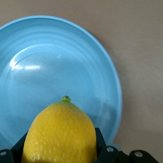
* **measured depth of the lemon located at x=60, y=138 (m):** 0.106
* **the point at x=5, y=157 z-depth (m):** 0.101
* **the point at x=148, y=44 depth from viewpoint (m):** 0.182
* **the point at x=121, y=47 distance to camera (m):** 0.187
* **the point at x=142, y=92 distance to camera (m):** 0.186
* **the point at x=62, y=11 range from camera (m):** 0.194
* **depth reading for the point at x=135, y=94 (m):** 0.187
* **lens-to-point at x=47, y=95 distance (m):** 0.194
